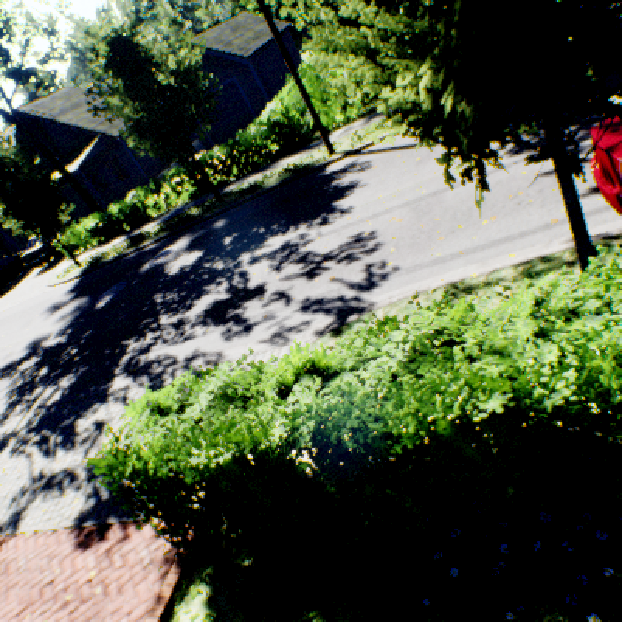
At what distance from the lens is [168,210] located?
73.7 feet

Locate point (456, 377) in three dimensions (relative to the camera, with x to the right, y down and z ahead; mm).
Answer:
(1056, 489, 3684)

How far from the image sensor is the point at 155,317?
1270cm

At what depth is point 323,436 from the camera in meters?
4.25

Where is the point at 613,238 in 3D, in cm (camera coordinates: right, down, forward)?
(394, -95, 675)

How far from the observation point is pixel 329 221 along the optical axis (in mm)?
12217

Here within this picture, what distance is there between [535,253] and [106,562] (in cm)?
725

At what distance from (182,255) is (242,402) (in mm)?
11980

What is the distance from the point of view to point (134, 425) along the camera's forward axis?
5.39 m

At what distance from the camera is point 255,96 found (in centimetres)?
2849

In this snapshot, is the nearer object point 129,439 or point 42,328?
point 129,439

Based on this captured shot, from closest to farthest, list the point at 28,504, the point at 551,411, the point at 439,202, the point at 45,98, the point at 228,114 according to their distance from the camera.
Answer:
the point at 551,411 < the point at 28,504 < the point at 439,202 < the point at 228,114 < the point at 45,98

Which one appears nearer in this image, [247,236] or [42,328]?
[247,236]

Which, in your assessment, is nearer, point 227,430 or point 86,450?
point 227,430

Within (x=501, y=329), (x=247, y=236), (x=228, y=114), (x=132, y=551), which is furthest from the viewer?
(x=228, y=114)

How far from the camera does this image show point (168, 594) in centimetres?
533

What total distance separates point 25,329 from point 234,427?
1717 centimetres

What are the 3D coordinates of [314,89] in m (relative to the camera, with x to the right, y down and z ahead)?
(0.07, -7.99, 18.11)

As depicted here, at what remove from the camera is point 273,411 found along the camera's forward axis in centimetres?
443

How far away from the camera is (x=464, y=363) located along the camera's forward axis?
3.83 meters

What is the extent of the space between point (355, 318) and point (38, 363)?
10924mm

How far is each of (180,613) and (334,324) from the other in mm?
4634

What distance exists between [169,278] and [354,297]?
25.6 feet
